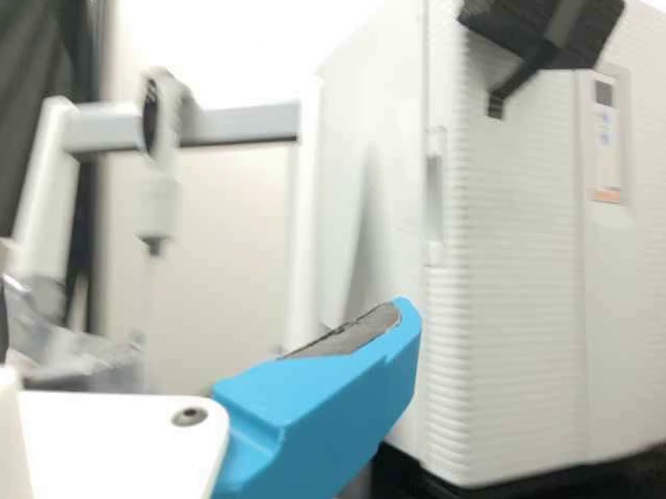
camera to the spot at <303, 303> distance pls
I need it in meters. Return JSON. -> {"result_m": 0.371}
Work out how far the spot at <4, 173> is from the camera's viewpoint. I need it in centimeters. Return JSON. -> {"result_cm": 102.5}
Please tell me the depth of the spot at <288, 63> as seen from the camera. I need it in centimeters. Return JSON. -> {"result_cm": 103.0}
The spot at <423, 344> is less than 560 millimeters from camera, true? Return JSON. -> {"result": true}
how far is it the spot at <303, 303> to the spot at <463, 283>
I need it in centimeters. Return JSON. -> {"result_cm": 12.7}
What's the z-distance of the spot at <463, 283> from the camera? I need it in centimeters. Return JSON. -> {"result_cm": 34.2}
